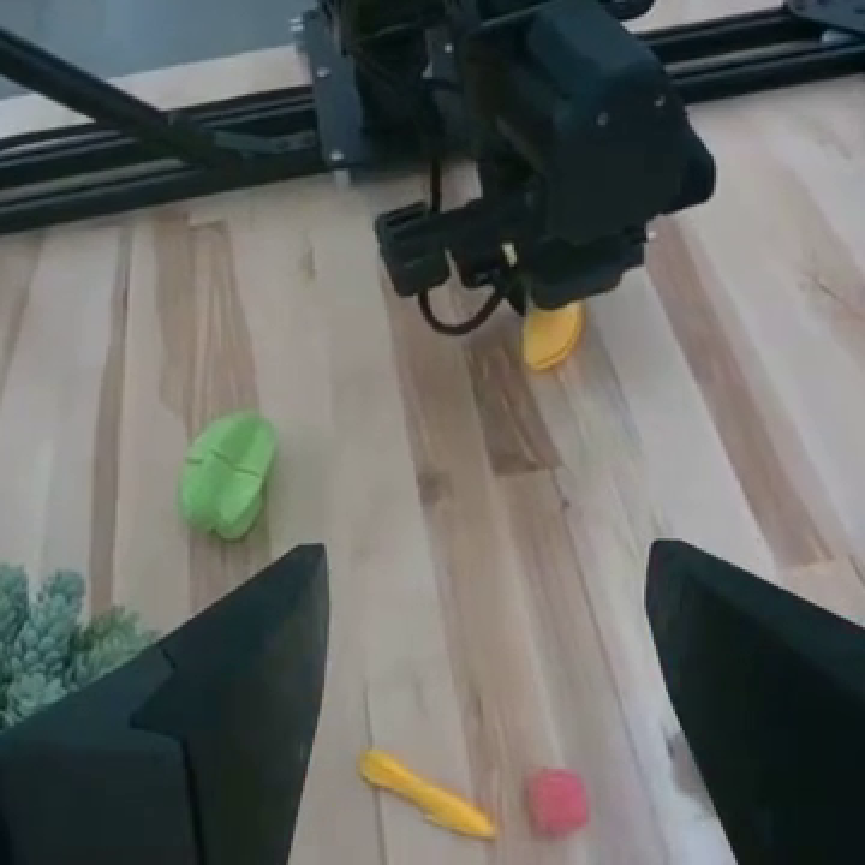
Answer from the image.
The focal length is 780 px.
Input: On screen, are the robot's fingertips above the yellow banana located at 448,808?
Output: Yes.
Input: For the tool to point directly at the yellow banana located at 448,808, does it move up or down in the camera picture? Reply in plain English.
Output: Down in the wrist-cam view.
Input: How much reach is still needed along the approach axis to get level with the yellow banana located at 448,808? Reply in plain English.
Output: It's 6.9 inches.
